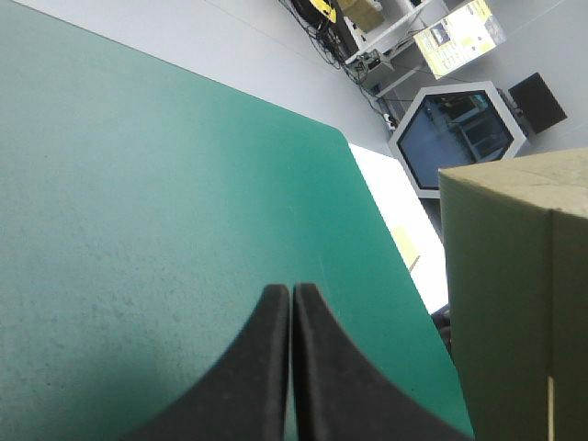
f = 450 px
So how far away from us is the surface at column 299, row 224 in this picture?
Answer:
0.685 m
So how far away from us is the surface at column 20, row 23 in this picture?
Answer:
0.460 m
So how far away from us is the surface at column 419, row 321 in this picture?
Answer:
0.849 m
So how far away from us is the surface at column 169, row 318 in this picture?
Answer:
0.419 m
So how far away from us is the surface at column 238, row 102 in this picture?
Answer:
0.725 m
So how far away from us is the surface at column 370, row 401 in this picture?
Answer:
0.068 m
